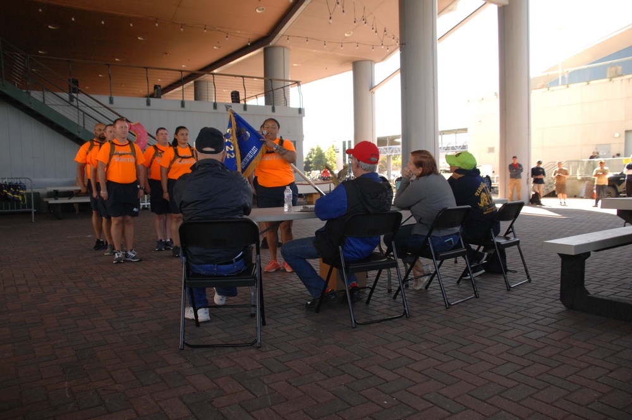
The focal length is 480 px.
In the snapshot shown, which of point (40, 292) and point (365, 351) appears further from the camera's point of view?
point (40, 292)

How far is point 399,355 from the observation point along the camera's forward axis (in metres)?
3.07

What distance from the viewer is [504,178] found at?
17.2 meters

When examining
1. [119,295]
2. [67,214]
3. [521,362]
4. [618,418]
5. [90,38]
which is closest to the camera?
[618,418]

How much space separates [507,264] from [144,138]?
311 inches

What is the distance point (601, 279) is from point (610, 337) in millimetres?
1945

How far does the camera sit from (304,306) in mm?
4238

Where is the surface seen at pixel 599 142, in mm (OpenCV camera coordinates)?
(18856, -4520, 31641)

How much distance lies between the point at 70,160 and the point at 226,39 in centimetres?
937

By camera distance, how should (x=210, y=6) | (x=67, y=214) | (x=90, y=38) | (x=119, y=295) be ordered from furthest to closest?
(x=90, y=38)
(x=210, y=6)
(x=67, y=214)
(x=119, y=295)

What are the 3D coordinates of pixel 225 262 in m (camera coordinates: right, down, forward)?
(-0.66, 0.38, 3.48)

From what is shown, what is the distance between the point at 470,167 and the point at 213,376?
340 centimetres

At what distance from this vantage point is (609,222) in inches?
411

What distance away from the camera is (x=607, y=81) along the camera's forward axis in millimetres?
30734

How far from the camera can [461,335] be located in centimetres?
343

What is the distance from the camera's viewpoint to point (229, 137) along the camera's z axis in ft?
16.1

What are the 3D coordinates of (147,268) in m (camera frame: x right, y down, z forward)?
(-2.11, 0.73, 5.96)

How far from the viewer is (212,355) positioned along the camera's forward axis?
3123 mm

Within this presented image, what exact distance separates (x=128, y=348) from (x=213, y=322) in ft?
2.47

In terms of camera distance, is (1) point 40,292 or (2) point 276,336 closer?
(2) point 276,336

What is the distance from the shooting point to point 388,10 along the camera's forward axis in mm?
18250

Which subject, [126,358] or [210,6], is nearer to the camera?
[126,358]

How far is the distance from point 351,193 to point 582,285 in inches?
81.1
